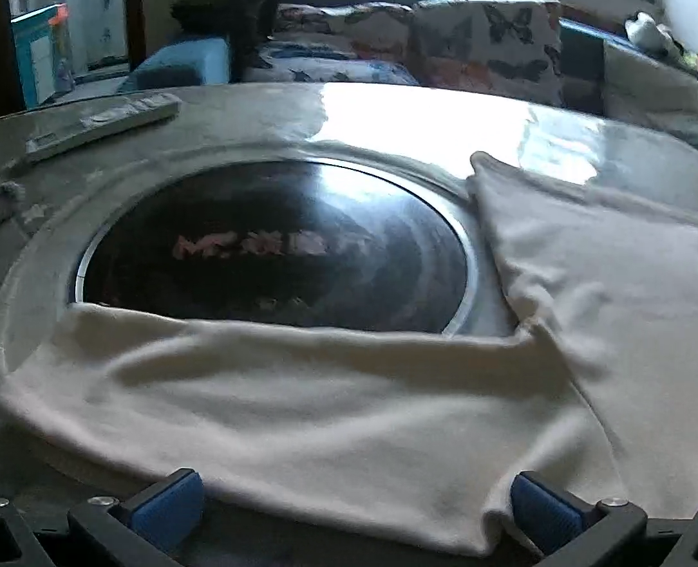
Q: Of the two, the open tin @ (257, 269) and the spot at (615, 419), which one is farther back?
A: I don't see any open tin in this image.
Q: Locate the round black inset plate and estimate the distance from the camera (centimeters).
A: (277, 253), 27 cm
Q: Find the depth of the spot at (487, 407). Round it.
A: The estimated depth of the spot at (487, 407) from the camera is 18 cm.
Q: Find the distance between the spot at (639, 36) and the camera. Round it.
A: Judging by eye, the spot at (639, 36) is 180 cm from the camera.
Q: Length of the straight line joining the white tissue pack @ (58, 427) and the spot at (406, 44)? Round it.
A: I can't find the white tissue pack in this picture.
